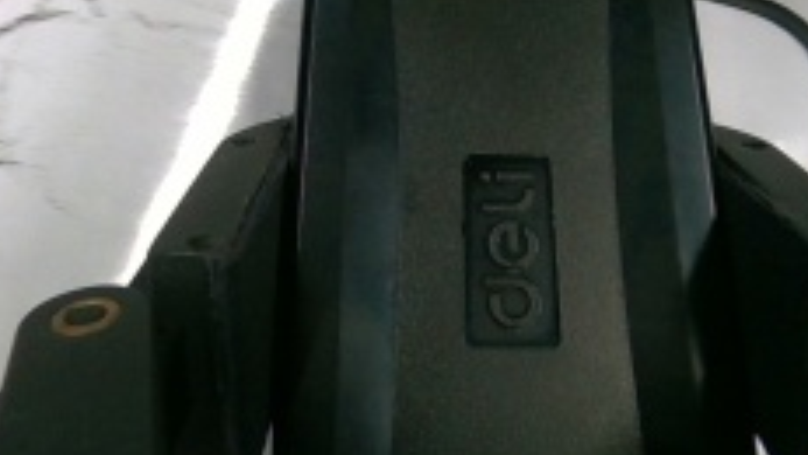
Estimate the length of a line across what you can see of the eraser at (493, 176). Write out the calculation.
Actual span: about 4.3 cm
Edge pixels: (299, 176), (708, 176)
Apparent span = 708 - 299 = 409 px
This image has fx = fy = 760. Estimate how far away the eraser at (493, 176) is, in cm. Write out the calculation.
Depth = focal length * actual span / apparent span = 760 * 4.3 / 409 = 8.0 cm
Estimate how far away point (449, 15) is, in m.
0.086
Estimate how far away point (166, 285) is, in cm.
6.2
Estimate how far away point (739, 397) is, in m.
0.072
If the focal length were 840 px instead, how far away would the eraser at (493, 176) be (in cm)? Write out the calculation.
Depth = focal length * actual span / apparent span = 840 * 4.3 / 409 = 8.8 cm
